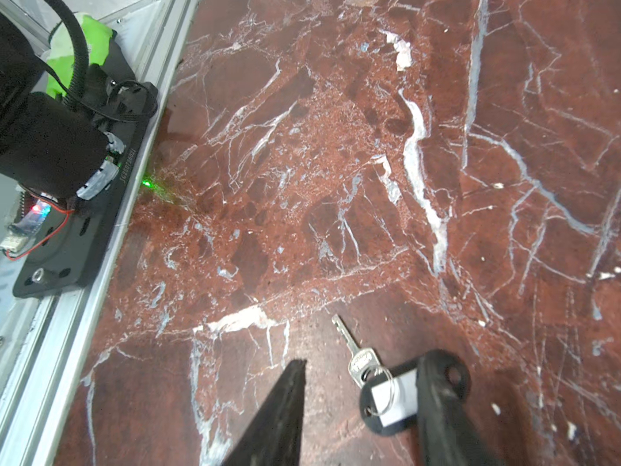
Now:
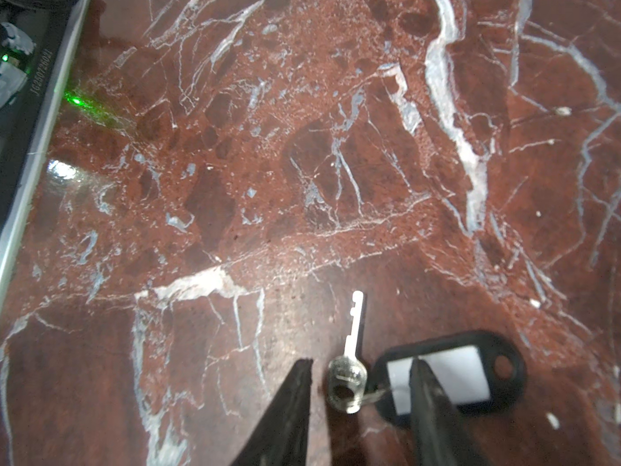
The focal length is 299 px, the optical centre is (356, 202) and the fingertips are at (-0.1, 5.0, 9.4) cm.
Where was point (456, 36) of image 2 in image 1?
[424, 135]
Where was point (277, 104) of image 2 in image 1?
[299, 185]
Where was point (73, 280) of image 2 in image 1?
[146, 319]
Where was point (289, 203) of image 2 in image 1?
[307, 256]
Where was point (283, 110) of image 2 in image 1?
[304, 189]
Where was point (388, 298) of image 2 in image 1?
[379, 324]
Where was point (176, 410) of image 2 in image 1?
[222, 416]
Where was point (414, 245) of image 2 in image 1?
[397, 284]
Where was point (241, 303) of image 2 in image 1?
[272, 332]
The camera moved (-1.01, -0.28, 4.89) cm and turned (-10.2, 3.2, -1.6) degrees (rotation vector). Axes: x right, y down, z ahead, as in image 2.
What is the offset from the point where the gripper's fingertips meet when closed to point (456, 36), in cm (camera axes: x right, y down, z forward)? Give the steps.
Match in image 1: (424, 135)
Lens distortion: small
Without the rotation = (424, 135) rotated by (10.2, -3.2, 1.6) degrees = (413, 79)
Disparity in x = 413 - 456 = -43 px
Pixels from centre = 413 - 356 = 57 px
Depth = (focal length * move right - pixels from centre * move ahead) / disparity = (299 * (-1.01) - 57 * 4.89) / (-43) = (-301.99 - 278.73) / (-43) = -580.72 / (-43) = 13.5 cm
Right of the camera ~ 4.5 cm
Down from the camera ~ -7.0 cm
From the fingertips = (right, down, depth) - fingertips = (4.5, -7.0, 13.5) - (-0.1, 5.0, 9.4) = (4.6, -12.0, 4.1) cm
If I closed now, would that point be between the fingertips? no
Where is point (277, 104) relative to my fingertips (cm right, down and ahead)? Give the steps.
Match in image 1: (299, 185)
Lens distortion: small, but non-square pixels can throw off triangulation
Estimated depth ~ 14.7 cm
Right of the camera ~ -3.9 cm
Down from the camera ~ -4.5 cm
From the fingertips = (right, down, depth) - fingertips = (-3.9, -4.5, 14.7) - (-0.1, 5.0, 9.4) = (-3.8, -9.5, 5.3) cm
If I closed now, would that point be between the fingertips? no
